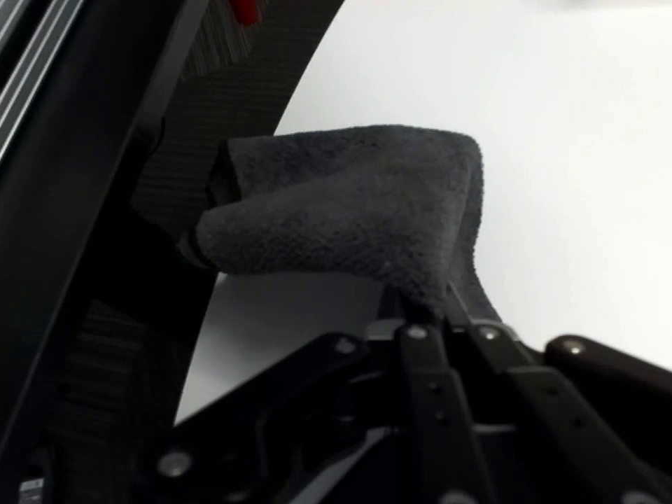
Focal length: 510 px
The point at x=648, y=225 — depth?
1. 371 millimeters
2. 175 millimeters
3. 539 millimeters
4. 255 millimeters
4
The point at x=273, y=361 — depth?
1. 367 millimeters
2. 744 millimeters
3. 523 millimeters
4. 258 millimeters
4
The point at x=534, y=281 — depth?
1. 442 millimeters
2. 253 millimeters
2
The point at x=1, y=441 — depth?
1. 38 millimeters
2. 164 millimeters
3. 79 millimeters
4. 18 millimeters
2
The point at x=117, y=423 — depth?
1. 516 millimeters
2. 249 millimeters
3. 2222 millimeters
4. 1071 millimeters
4
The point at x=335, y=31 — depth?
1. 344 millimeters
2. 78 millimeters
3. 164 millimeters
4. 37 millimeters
1
